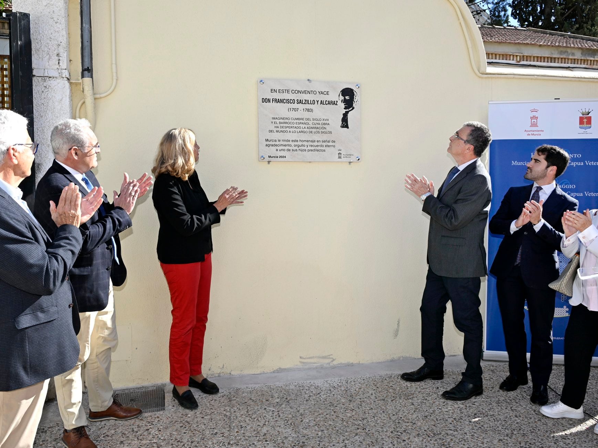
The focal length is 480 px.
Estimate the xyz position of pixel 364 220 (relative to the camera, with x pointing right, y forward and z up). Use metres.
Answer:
(0.56, 4.12, 0.03)

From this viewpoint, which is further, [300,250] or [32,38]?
[300,250]

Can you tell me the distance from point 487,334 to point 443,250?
1.19 m

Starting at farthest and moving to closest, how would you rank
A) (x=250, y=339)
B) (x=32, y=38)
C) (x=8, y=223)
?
(x=250, y=339) → (x=32, y=38) → (x=8, y=223)

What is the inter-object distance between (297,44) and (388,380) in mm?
2776

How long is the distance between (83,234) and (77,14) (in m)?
1.90

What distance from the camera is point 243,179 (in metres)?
3.83

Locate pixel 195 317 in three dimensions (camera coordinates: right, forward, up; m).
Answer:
(-0.73, 3.39, -0.66)

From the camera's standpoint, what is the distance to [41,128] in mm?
3298

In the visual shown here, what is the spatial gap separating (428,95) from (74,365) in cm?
342

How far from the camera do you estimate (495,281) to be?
13.9 ft

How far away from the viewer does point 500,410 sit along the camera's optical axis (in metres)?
3.35

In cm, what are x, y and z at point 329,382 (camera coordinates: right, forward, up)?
(24, 377, -124)

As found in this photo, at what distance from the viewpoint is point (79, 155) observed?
2.66 meters

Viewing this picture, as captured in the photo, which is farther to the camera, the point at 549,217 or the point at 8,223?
the point at 549,217

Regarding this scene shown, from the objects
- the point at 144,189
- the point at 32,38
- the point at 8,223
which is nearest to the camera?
the point at 8,223

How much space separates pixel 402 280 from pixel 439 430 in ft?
4.72

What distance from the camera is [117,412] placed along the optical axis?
3129 mm

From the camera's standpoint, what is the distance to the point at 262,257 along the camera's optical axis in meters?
3.92

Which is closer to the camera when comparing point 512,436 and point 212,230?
point 512,436

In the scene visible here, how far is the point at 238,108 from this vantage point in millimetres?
3761

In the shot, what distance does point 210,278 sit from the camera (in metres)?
3.51

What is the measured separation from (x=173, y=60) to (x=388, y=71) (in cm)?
177
